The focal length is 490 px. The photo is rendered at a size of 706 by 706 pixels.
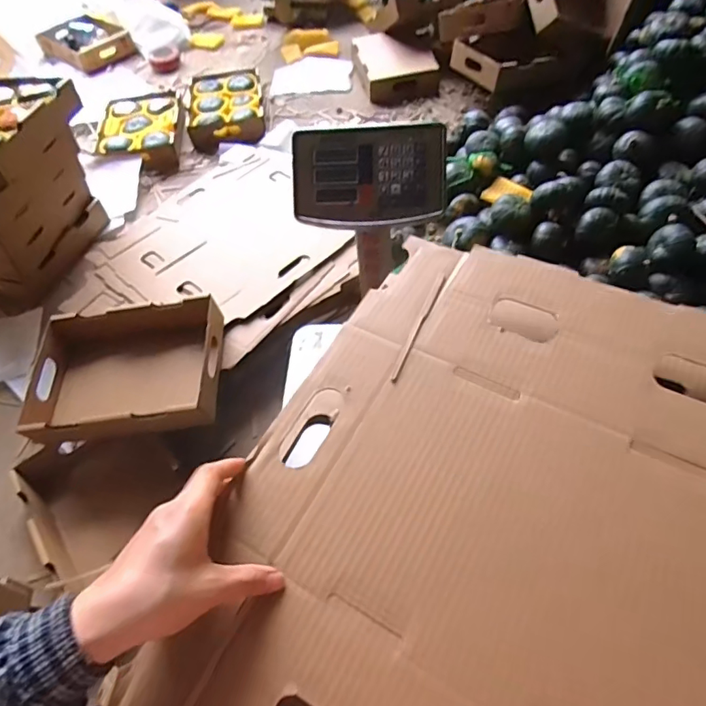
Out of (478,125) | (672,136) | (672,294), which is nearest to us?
(672,294)

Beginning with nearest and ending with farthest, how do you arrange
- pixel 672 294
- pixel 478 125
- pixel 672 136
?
pixel 672 294 < pixel 672 136 < pixel 478 125

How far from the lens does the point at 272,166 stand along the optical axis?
1.17 meters

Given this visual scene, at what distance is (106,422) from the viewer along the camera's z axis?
763mm

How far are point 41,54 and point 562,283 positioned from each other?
202.1 cm

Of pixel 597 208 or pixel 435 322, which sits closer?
pixel 435 322

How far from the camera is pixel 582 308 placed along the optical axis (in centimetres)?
44.2

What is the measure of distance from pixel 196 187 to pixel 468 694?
113.1cm

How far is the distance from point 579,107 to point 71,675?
1271 millimetres

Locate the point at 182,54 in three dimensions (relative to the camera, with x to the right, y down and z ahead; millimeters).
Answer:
(-578, -1012, 1679)

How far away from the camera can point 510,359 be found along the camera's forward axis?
1.400 ft

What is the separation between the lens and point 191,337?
0.86m

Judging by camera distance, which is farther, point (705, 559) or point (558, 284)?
point (558, 284)

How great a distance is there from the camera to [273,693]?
324mm

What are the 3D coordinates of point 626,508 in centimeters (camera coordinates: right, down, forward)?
(19.9, 11.4, 36.1)

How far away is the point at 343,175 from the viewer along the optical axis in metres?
0.74

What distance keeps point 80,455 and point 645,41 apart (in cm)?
143.3

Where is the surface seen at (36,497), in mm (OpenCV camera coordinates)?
(-505, 230, 791)

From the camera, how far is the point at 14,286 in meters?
1.09

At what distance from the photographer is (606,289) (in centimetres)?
45.0

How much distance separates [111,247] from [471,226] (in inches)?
30.41

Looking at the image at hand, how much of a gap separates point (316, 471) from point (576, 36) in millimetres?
1292

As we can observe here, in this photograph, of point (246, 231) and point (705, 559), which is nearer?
point (705, 559)
